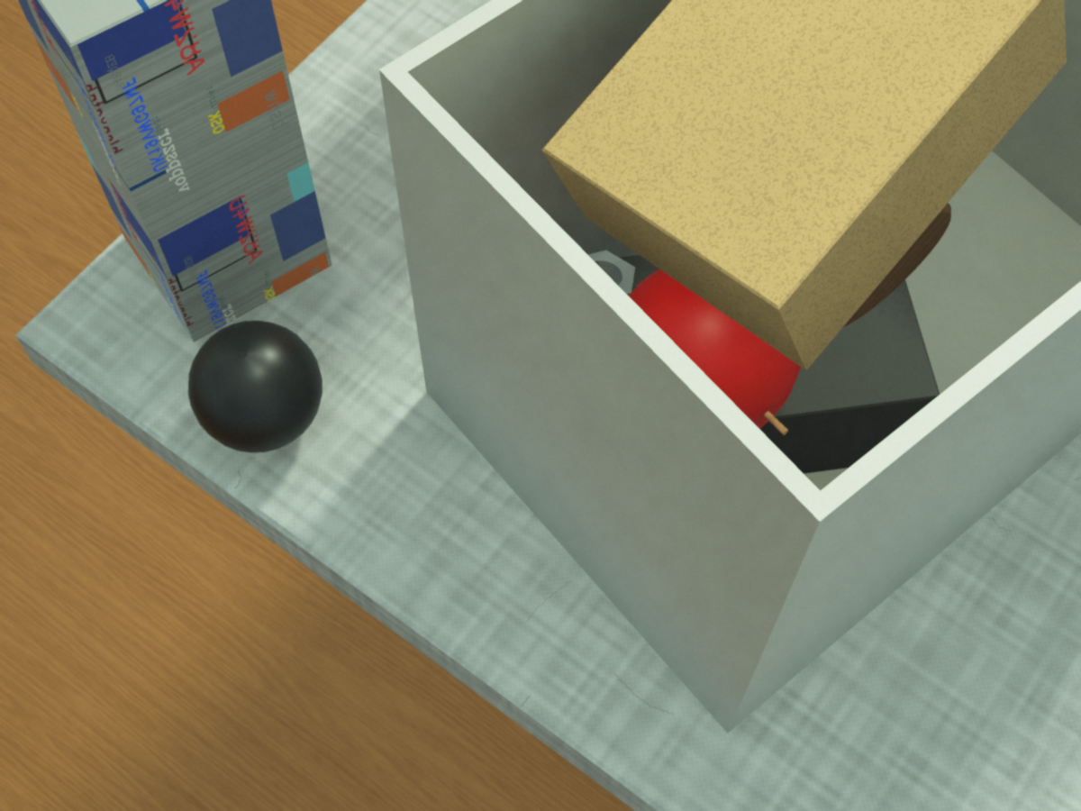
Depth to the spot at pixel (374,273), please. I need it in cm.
roughly 69.5 centimeters
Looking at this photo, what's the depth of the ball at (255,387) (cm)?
roughly 60.7 centimeters
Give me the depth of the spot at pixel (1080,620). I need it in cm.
roughly 61.7 centimeters
